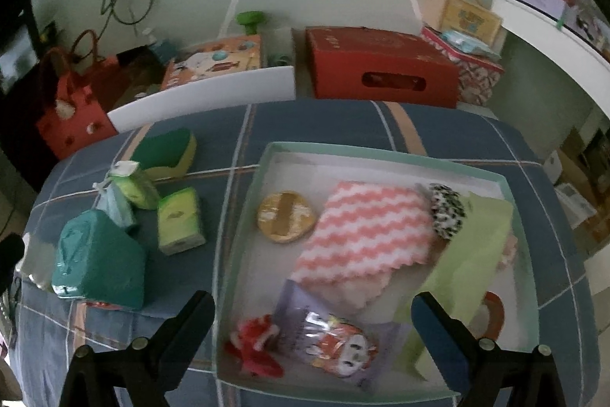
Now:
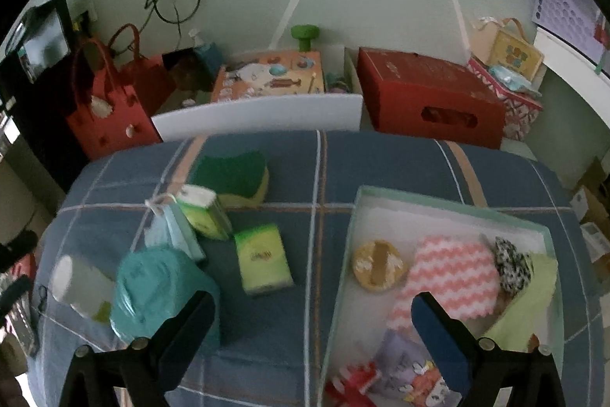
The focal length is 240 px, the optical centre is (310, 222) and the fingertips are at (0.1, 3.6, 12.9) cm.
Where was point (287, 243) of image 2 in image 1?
[205, 205]
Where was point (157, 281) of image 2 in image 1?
[80, 235]
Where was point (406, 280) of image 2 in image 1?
[314, 229]
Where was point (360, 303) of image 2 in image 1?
[265, 255]
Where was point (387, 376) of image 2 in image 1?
[292, 335]
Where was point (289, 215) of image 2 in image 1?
[209, 180]
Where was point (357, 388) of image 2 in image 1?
[251, 344]
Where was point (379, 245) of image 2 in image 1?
[285, 196]
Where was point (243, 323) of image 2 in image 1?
[162, 281]
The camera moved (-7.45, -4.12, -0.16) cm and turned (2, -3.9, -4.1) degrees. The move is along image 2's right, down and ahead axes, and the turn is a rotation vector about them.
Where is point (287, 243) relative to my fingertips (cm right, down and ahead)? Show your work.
Match in image 1: (205, 205)
Lens distortion: too large to triangulate
Depth by eye ≈ 25.8 cm
Right of the camera = (x − centre x) × depth ÷ focal length = (287 − 310) × 25.8 ÷ 240 = -2.5 cm
Down from the camera = (y − centre y) × depth ÷ focal length = (243 − 222) × 25.8 ÷ 240 = 2.3 cm
Offset = (right, down, depth) − fingertips = (-2.5, 2.3, 25.8) − (0.1, 3.6, 12.9) = (-2.6, -1.3, 12.9) cm
Would closing now pinch that exact spot? no
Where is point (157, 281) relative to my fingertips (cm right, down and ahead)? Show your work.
Match in image 1: (80, 235)
Lens distortion: too large to triangulate
Depth by eye ≈ 14.8 cm
Right of the camera ≈ -11.3 cm
Down from the camera ≈ 4.4 cm
Offset = (right, down, depth) − fingertips = (-11.3, 4.4, 14.8) − (0.1, 3.6, 12.9) = (-11.4, 0.8, 1.9) cm
Would closing now pinch that exact spot? no
